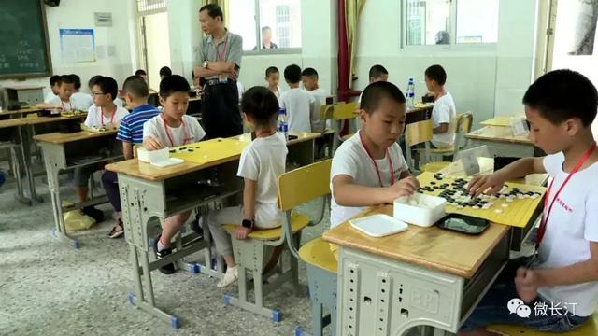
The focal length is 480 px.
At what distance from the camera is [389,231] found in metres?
1.37

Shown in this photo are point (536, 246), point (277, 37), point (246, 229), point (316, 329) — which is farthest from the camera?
point (277, 37)

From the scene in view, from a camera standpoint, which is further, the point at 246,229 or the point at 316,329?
the point at 246,229

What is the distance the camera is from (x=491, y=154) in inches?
128

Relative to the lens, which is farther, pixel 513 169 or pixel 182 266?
pixel 182 266

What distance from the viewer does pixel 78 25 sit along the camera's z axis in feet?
26.9

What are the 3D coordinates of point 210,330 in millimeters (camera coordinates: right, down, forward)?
(-431, 795, 2361)

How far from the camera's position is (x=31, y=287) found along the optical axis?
2.85m

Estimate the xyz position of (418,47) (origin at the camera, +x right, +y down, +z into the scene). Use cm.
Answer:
(153, -155, 620)

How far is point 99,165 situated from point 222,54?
1388mm

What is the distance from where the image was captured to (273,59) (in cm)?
751

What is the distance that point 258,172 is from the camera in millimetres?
2389

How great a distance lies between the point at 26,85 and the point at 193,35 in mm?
2777

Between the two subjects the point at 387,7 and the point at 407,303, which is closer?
the point at 407,303

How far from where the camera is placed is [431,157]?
4.27m

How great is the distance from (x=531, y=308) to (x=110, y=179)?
285cm

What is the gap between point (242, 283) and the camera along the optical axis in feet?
8.23

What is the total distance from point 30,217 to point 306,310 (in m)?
2.87

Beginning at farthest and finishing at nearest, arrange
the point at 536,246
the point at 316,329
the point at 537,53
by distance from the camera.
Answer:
the point at 537,53 → the point at 316,329 → the point at 536,246

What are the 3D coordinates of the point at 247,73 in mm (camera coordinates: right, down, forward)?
(-849, -1553, 7930)

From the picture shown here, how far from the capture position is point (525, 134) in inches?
127

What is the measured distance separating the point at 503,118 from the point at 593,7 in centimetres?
119

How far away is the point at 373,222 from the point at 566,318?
1.99ft
